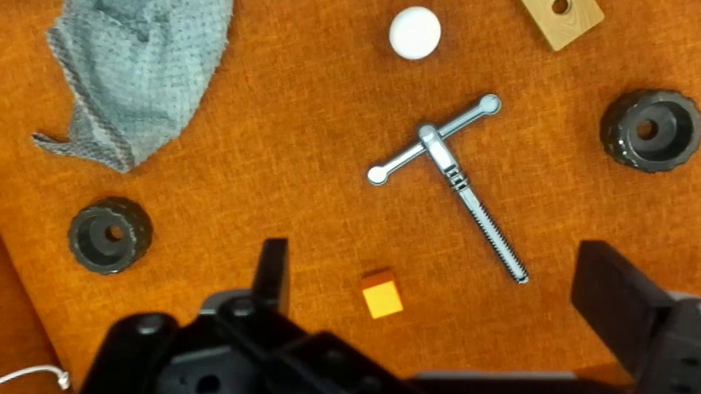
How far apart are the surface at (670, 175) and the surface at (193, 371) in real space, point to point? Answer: Somewhere around 15.3 inches.
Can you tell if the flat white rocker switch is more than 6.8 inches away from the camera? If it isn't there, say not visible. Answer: not visible
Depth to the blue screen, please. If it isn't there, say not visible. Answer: not visible
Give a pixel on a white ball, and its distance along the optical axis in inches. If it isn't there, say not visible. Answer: (415, 33), 14.0 inches
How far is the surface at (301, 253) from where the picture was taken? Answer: The depth is 16.8 inches.
